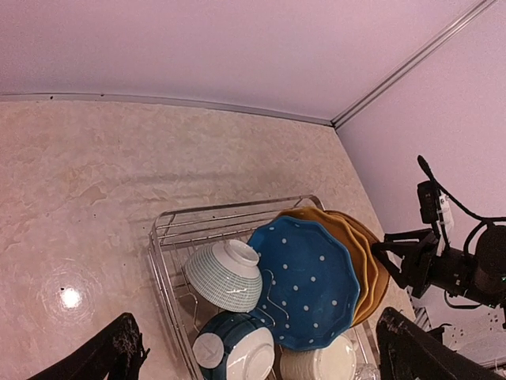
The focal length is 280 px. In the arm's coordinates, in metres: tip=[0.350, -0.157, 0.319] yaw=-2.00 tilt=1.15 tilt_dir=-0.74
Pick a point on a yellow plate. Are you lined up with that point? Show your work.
Yellow plate: at (336, 225)
Where the gripper would land if it went straight down: (126, 340)
Gap right in the picture: about 0.217 m
Gap up in the picture: about 0.154 m
Picture right, in the arm's axes = (cos(yaw), sin(yaw)) = (cos(-2.00), sin(-2.00)) = (-0.416, -0.909)
Picture up, in the arm's axes = (-sin(yaw), cos(yaw)) = (0.909, -0.416)
Move = gap right * picture right + gap up * picture up = 0.217 * (-0.416, -0.909) + 0.154 * (0.909, -0.416) = (0.050, -0.261) m
New position = tip + move = (0.350, -0.157) + (0.050, -0.261) = (0.400, -0.418) m
Length of the move = sqrt(0.050^2 + (-0.261)^2) = 0.266 m
Lined up (within 0.02 m)? 0.266 >= 0.02, so no
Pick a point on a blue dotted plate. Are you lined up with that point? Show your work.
Blue dotted plate: at (306, 268)
Where the gripper would land if it went straight down: (126, 340)
Gap right in the picture: about 0.204 m
Gap up in the picture: about 0.108 m
Picture right, in the arm's axes = (cos(yaw), sin(yaw)) = (cos(-2.00), sin(-2.00)) = (-0.416, -0.909)
Picture up, in the arm's axes = (-sin(yaw), cos(yaw)) = (0.909, -0.416)
Move = gap right * picture right + gap up * picture up = 0.204 * (-0.416, -0.909) + 0.108 * (0.909, -0.416) = (0.013, -0.230) m
New position = tip + move = (0.350, -0.157) + (0.013, -0.230) = (0.363, -0.387) m
Length of the move = sqrt(0.013^2 + (-0.230)^2) = 0.230 m
Lined up (within 0.02 m)? 0.230 >= 0.02, so no
